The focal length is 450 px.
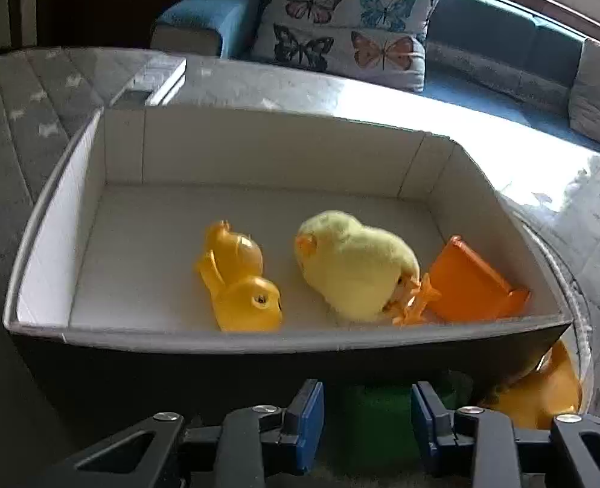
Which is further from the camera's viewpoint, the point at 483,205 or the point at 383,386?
the point at 483,205

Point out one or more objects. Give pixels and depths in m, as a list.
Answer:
- box (51, 244): 0.205 m

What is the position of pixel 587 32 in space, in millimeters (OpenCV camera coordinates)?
(1419, -1143, 1781)

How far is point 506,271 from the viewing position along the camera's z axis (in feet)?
0.88

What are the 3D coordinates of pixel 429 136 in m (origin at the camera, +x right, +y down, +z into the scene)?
(0.099, -0.086, 0.334)

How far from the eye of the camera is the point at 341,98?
0.52 metres

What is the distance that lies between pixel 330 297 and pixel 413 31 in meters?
1.47

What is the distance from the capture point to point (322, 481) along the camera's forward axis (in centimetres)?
19.6

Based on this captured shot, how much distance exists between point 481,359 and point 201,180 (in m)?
0.24

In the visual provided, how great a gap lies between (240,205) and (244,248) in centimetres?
9.1

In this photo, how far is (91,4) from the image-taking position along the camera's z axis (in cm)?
189.9

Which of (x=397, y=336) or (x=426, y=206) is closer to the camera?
(x=397, y=336)

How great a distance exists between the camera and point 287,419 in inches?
4.12

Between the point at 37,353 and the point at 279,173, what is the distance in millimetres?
228

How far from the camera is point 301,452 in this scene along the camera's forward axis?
9.7 cm

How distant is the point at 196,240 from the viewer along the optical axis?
298 millimetres

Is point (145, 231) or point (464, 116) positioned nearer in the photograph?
point (145, 231)

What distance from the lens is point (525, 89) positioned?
1.66m
